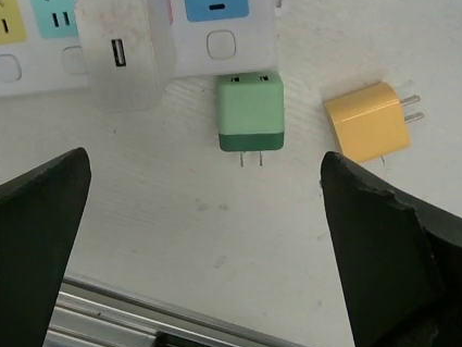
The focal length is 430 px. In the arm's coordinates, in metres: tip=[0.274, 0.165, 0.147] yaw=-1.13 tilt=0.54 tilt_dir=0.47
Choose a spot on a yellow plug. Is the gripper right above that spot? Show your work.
Yellow plug: at (367, 118)
Where the gripper would land: (215, 80)
Gap right in the image ~ 0.094 m
Gap up in the image ~ -0.024 m
Image right, in the arm's axes = (cos(yaw), sin(yaw)) = (cos(-1.13), sin(-1.13)) = (0.427, -0.904)
Image up, in the arm's axes = (-sin(yaw), cos(yaw)) = (0.904, 0.427)
Move = gap right * image right + gap up * image up = 0.094 * (0.427, -0.904) + (-0.024) * (0.904, 0.427) = (0.018, -0.095) m
New position = tip + move = (0.274, 0.165) + (0.018, -0.095) = (0.292, 0.070) m
Length of the move = sqrt(0.018**2 + (-0.095)**2) = 0.097 m
Lined up (within 0.02 m)? 0.097 >= 0.02, so no
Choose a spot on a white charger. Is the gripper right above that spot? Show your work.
White charger: at (124, 21)
Where the gripper would land: (215, 80)
Gap right in the image ~ -0.037 m
Gap up in the image ~ 0.042 m
Image right, in the arm's axes = (cos(yaw), sin(yaw)) = (cos(-1.13), sin(-1.13)) = (0.427, -0.904)
Image up, in the arm's axes = (-sin(yaw), cos(yaw)) = (0.904, 0.427)
Move = gap right * image right + gap up * image up = -0.037 * (0.427, -0.904) + 0.042 * (0.904, 0.427) = (0.022, 0.051) m
New position = tip + move = (0.274, 0.165) + (0.022, 0.051) = (0.296, 0.216) m
Length of the move = sqrt(0.022**2 + 0.051**2) = 0.056 m
Lined up (within 0.02 m)? 0.056 >= 0.02, so no
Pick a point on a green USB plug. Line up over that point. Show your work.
Green USB plug: at (249, 97)
Where the gripper would land: (215, 80)
Gap right in the image ~ 0.021 m
Gap up in the image ~ -0.011 m
Image right, in the arm's axes = (cos(yaw), sin(yaw)) = (cos(-1.13), sin(-1.13)) = (0.427, -0.904)
Image up, in the arm's axes = (-sin(yaw), cos(yaw)) = (0.904, 0.427)
Move = gap right * image right + gap up * image up = 0.021 * (0.427, -0.904) + (-0.011) * (0.904, 0.427) = (-0.001, -0.024) m
New position = tip + move = (0.274, 0.165) + (-0.001, -0.024) = (0.273, 0.141) m
Length of the move = sqrt((-0.001)**2 + (-0.024)**2) = 0.024 m
Lined up before the move (within 0.02 m)? 0.024 >= 0.02, so no
